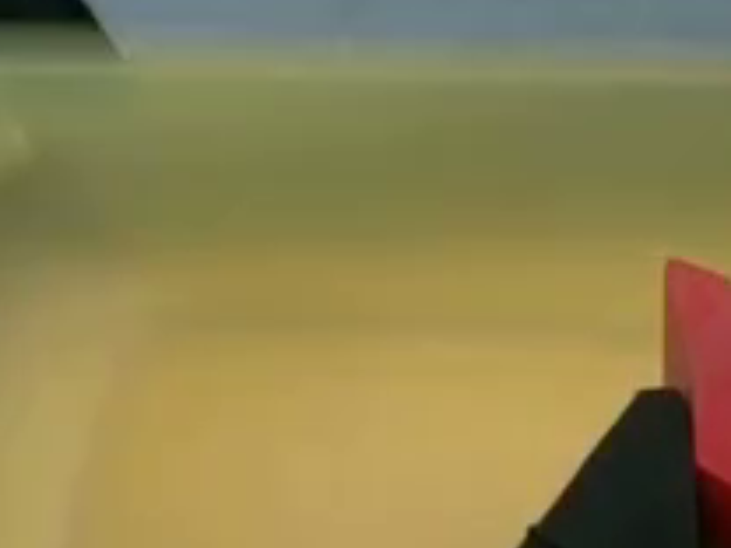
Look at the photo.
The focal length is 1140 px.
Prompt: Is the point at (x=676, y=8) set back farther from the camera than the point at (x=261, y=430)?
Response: yep

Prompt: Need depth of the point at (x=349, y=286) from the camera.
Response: approx. 20.5 cm

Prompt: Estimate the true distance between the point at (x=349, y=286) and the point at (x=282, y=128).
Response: approx. 4.0 cm

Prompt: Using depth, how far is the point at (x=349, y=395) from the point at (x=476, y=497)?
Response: approx. 2.9 cm

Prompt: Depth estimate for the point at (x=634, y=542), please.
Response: approx. 7.2 cm

